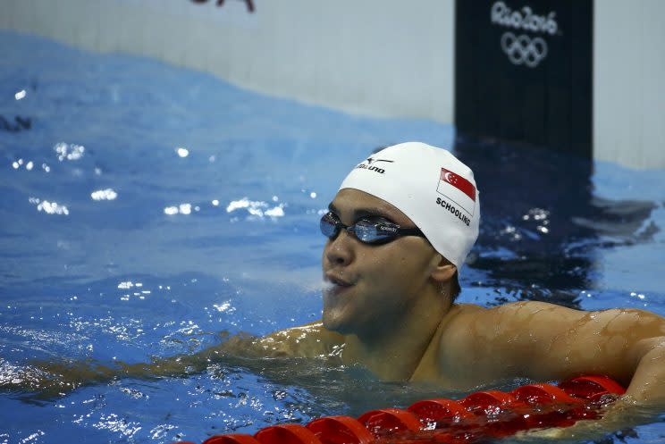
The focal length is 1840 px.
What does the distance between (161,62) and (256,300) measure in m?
8.60

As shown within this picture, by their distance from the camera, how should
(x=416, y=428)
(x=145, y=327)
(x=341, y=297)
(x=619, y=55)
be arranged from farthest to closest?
(x=619, y=55), (x=145, y=327), (x=341, y=297), (x=416, y=428)

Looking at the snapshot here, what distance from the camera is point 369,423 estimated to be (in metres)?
4.79

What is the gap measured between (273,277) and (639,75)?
5443mm

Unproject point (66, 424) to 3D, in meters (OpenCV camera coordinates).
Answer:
(-0.82, 0.63, 5.71)

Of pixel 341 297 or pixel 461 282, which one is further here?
pixel 461 282

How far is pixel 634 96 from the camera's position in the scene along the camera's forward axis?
14484mm

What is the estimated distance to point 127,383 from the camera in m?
6.25

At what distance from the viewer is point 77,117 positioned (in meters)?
14.5

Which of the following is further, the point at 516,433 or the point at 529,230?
the point at 529,230

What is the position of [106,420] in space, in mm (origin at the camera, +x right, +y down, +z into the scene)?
(-708, 623, 5789)

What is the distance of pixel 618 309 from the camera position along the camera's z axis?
5.34 metres

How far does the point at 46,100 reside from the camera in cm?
1499

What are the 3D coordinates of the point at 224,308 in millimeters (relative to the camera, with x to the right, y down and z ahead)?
(-514, 413, 8797)

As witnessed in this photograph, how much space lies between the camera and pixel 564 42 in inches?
577

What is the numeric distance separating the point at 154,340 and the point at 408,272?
2079 mm

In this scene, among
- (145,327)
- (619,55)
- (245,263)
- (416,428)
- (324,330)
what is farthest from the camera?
(619,55)

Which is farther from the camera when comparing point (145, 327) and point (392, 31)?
point (392, 31)

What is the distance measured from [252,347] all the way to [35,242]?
398 cm

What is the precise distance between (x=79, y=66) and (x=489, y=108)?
12.1ft

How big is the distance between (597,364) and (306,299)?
3.90m

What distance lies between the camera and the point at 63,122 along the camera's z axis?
46.8 feet

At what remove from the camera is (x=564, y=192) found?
1328cm
